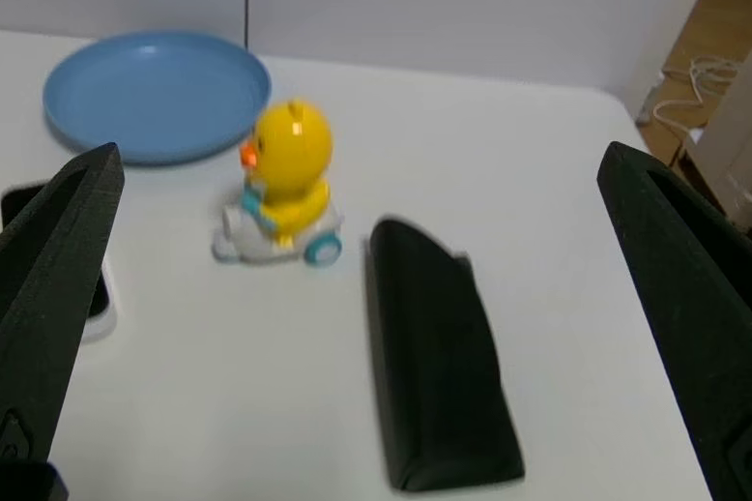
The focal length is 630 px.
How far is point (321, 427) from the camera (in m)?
0.36
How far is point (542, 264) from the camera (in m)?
0.47
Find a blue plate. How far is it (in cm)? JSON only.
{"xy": [159, 92], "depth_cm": 59.2}
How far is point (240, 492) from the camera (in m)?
0.33
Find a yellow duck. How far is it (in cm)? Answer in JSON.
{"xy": [288, 148], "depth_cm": 37.5}
